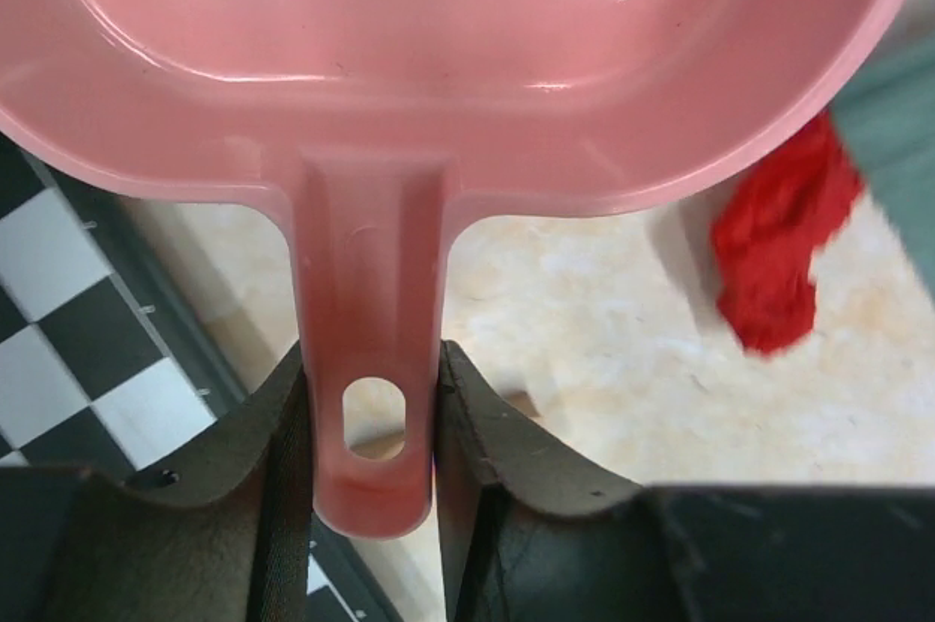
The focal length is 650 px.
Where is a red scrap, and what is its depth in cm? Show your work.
Position in the image: (784, 214)
Endpoints: (725, 208), (824, 244)
Size in the image = √((824 − 725)² + (244 − 208)²) = 105 px
Real size ≈ 3.8 cm
Depth = focal length × real size ÷ size in the image = 650 × 3.8 ÷ 105 = 23.5 cm
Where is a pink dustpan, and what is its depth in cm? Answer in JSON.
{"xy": [392, 78], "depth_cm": 12.0}
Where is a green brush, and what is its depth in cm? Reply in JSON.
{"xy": [916, 109], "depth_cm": 22.6}
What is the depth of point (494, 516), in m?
0.065
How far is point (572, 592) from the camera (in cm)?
4.9
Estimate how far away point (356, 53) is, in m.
0.119
